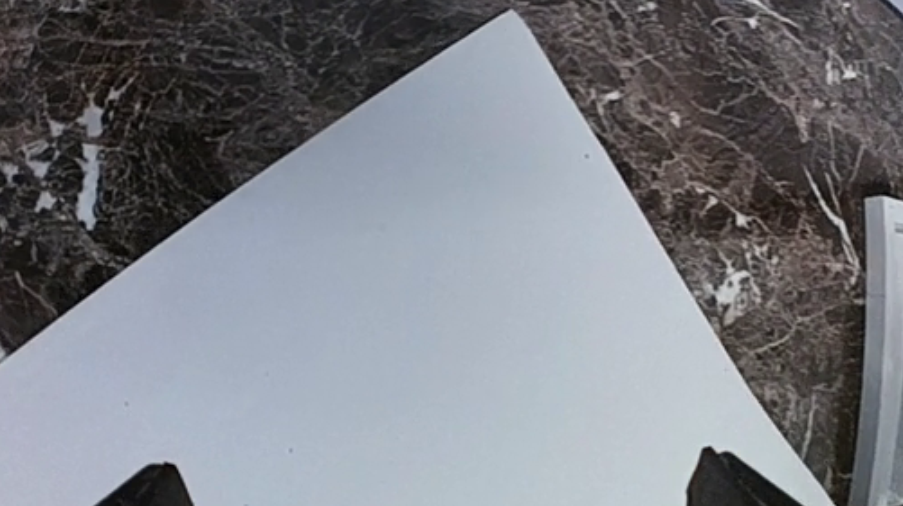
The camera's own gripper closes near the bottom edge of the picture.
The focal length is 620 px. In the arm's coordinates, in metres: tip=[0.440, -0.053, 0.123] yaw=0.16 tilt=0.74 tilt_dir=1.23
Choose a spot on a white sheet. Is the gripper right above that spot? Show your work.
White sheet: at (431, 379)
Going straight down, the gripper lands at: (308, 412)
Error right in the image ≈ 0.041 m
Error up in the image ≈ 0.010 m
Image right, in the arm's axes = (cos(yaw), sin(yaw)) = (cos(0.16), sin(0.16)) = (0.987, 0.159)
Image up, in the arm's axes = (-sin(yaw), cos(yaw)) = (-0.159, 0.987)
Move = error right × image right + error up × image up = 0.041 × (0.987, 0.159) + 0.010 × (-0.159, 0.987) = (0.039, 0.016) m
Goal = tip + move = (0.440, -0.053) + (0.039, 0.016) = (0.479, -0.037) m
Distance to move = √(0.039² + 0.016²) = 0.042 m
Lined up (within 0.02 m)? 0.042 ≥ 0.02, so no
